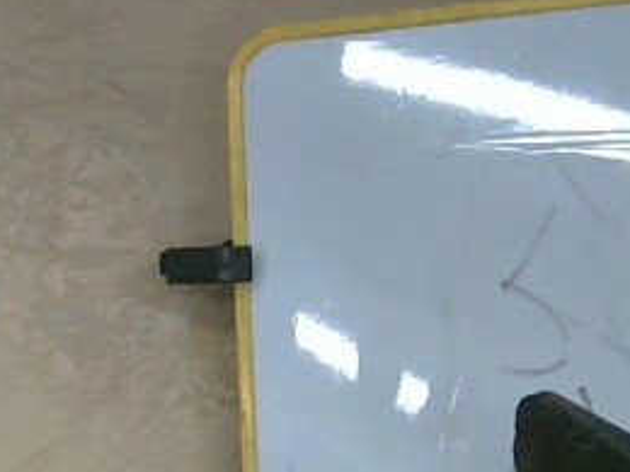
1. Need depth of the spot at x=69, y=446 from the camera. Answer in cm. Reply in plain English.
Depth: 34.2 centimetres.
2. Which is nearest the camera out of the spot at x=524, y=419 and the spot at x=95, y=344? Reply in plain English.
That's the spot at x=524, y=419.
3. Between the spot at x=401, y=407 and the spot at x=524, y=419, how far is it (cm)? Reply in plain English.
Just about 18.4 centimetres.
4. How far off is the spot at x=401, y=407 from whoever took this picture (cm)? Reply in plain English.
Somewhere near 33.0 centimetres.
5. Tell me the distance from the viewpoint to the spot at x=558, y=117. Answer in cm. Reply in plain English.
Depth: 32.4 centimetres.
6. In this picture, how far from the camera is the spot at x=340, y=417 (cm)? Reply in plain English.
It's 33.3 centimetres away.
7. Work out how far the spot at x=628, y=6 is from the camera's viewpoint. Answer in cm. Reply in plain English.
32.0 centimetres, roughly.
